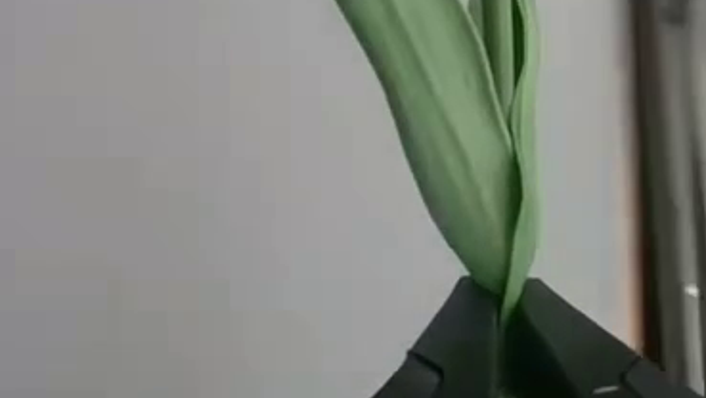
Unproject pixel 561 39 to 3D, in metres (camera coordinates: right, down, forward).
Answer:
(0.121, -0.093, 0.346)

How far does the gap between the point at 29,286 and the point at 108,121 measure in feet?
0.209

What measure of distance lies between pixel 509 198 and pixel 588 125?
273mm

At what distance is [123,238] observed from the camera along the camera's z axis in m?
0.238

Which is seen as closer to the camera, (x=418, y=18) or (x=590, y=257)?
(x=418, y=18)

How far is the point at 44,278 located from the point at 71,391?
3.9cm

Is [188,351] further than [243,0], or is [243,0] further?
[243,0]

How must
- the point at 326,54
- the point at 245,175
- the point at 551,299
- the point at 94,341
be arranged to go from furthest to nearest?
1. the point at 326,54
2. the point at 245,175
3. the point at 94,341
4. the point at 551,299

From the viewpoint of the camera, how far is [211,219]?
25.1cm

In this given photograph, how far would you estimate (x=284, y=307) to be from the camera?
0.253 metres

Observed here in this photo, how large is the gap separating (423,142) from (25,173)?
0.183 meters

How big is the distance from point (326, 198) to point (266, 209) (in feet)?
0.085

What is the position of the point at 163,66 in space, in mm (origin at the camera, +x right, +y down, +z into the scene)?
(-73, -52, 256)

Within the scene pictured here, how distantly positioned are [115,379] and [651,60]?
334mm

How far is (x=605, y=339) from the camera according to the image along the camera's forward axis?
0.253 ft

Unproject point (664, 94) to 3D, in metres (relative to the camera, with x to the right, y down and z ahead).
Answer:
(0.192, -0.064, 0.357)

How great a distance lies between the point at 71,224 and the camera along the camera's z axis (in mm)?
233

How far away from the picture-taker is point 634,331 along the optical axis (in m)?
0.321

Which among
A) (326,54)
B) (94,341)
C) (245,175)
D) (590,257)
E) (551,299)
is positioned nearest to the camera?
(551,299)

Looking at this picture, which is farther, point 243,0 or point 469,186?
point 243,0

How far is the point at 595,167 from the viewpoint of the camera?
33.5 cm

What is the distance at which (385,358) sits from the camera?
0.264 m

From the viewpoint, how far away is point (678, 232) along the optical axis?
33.5cm
